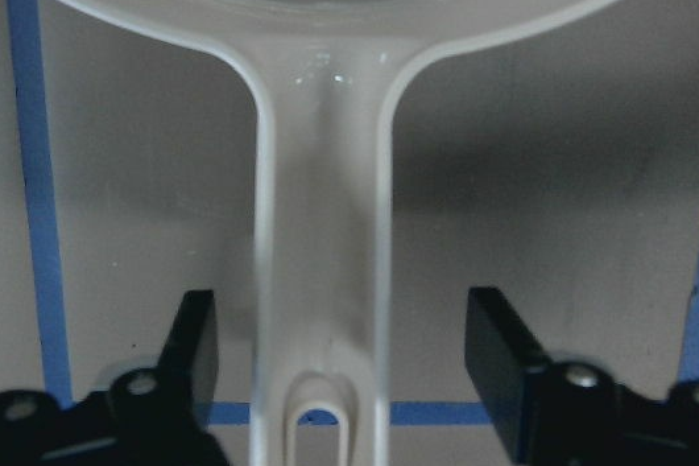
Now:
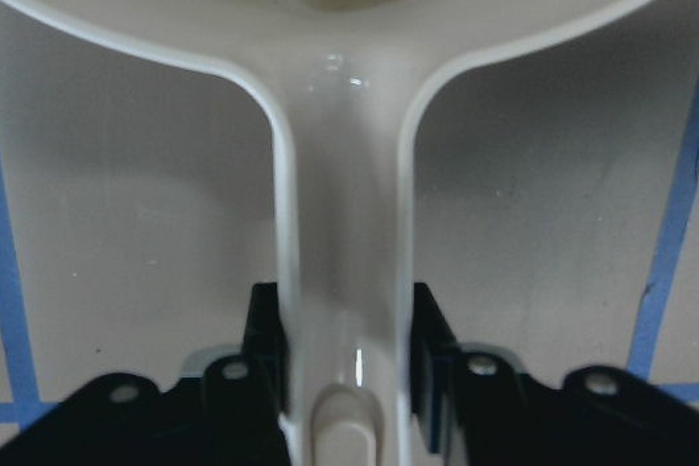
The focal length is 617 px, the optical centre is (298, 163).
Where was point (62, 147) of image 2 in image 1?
[110, 135]
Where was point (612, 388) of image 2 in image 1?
on the gripper
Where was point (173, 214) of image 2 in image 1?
[214, 204]
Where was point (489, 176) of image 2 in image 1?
[527, 169]
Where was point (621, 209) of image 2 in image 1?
[663, 205]
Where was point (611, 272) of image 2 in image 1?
[655, 273]
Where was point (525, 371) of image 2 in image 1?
on the gripper
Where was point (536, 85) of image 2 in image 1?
[570, 76]
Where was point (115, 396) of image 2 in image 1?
on the gripper
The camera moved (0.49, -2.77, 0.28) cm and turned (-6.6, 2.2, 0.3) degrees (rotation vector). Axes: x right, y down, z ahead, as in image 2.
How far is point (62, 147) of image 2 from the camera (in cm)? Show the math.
Match in image 1: (110, 135)
Lens distortion: small
Without the rotation = (110, 135) rotated by (6.6, -2.2, -0.3) degrees = (81, 63)
Shift in y = 63 - 147 = -84 px
Pixels from centre = 63 - 163 = -100 px
Depth = (focal length × move down - pixels from centre × move ahead) / shift = (617 × (-2.77) - (-100) × 0.28) / (-84) = (-1709.09 - (-28)) / (-84) = -1681.09 / (-84) = 20.0 cm
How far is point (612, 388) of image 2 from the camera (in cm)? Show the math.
Match in image 1: it moves with the camera, so can't triangulate
Estimated depth ≈ 10.1 cm
